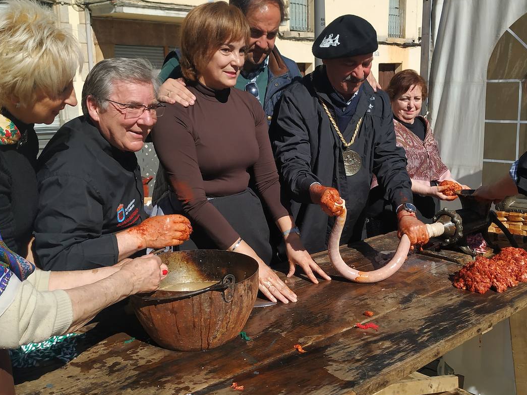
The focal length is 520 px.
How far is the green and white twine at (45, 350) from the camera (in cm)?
163.6
